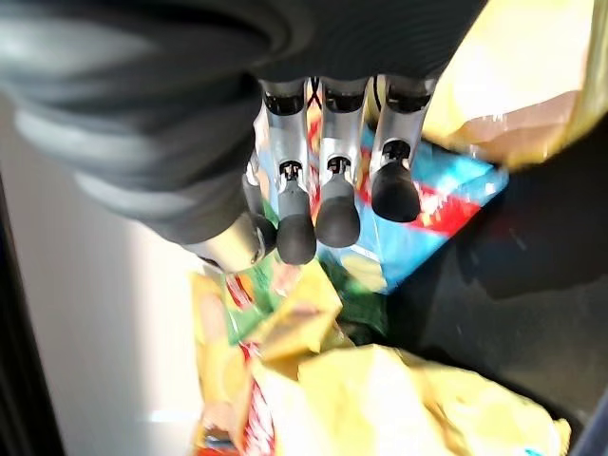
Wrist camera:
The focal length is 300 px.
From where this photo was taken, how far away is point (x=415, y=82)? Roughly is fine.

It's 9 centimetres away.

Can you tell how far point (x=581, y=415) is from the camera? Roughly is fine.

10 centimetres from the camera.

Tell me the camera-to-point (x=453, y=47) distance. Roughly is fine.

7 centimetres from the camera.

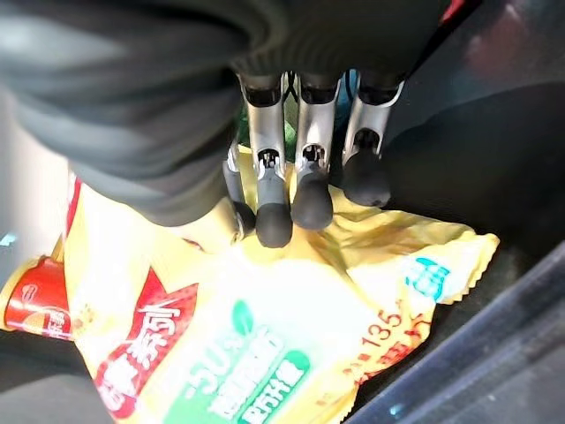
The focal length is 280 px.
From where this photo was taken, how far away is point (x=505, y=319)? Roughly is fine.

It's 10 centimetres away.

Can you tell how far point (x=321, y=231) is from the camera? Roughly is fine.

12 centimetres from the camera.

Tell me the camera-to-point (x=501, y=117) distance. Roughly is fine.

11 centimetres from the camera.

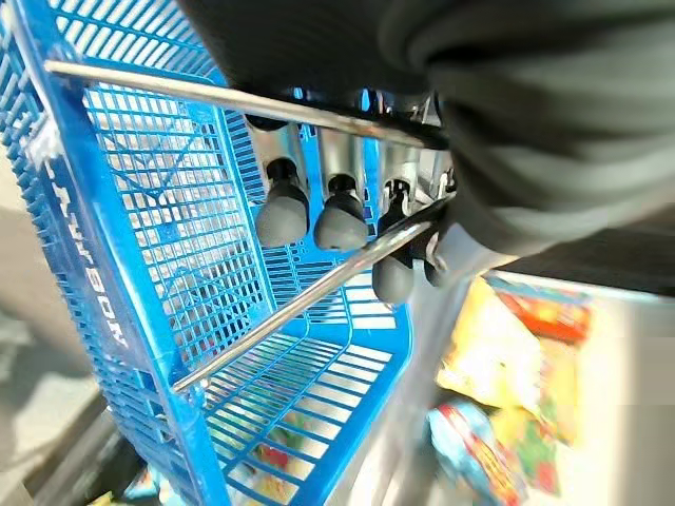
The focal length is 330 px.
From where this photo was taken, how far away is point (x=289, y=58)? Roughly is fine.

It's 7 centimetres away.

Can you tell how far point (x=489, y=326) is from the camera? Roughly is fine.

74 centimetres from the camera.

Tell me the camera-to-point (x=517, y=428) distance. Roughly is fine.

65 centimetres from the camera.

